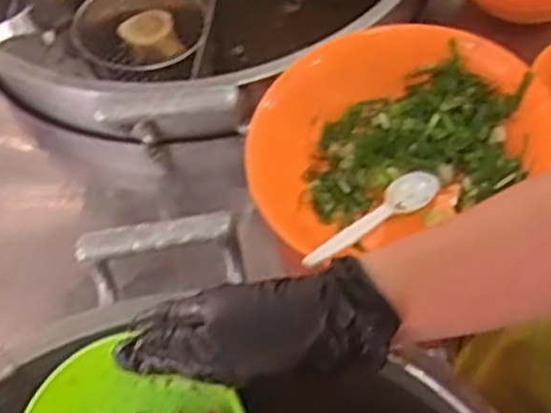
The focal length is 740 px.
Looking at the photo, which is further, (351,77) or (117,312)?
(351,77)

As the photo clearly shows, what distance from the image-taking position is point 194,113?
54.9 centimetres

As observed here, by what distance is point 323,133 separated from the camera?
1.975ft

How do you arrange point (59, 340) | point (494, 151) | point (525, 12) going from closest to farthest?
point (59, 340), point (494, 151), point (525, 12)

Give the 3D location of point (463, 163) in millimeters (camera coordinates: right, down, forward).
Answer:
(144, -33, 558)

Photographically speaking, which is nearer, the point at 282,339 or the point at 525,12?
the point at 282,339

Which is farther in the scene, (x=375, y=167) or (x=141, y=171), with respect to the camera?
(x=141, y=171)

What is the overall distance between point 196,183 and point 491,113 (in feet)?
0.86

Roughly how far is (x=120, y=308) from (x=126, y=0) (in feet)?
1.16

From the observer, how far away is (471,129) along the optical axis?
55.9 centimetres

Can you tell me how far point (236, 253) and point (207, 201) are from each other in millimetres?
199

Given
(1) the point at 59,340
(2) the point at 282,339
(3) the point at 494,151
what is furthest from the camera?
(3) the point at 494,151

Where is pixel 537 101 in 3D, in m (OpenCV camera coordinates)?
(0.196, -0.079, 0.541)

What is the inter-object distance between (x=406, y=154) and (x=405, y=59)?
7.9cm

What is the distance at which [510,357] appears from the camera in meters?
0.46

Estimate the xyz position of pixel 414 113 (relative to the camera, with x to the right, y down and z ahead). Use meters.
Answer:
(0.109, -0.074, 0.579)

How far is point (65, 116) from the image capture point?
66.1 cm

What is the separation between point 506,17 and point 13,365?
47.5 cm

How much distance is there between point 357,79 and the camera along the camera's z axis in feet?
1.96

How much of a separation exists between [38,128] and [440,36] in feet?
1.19

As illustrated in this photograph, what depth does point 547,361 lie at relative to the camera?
0.46 meters

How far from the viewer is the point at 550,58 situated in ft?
1.84

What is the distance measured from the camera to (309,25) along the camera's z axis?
0.97 m
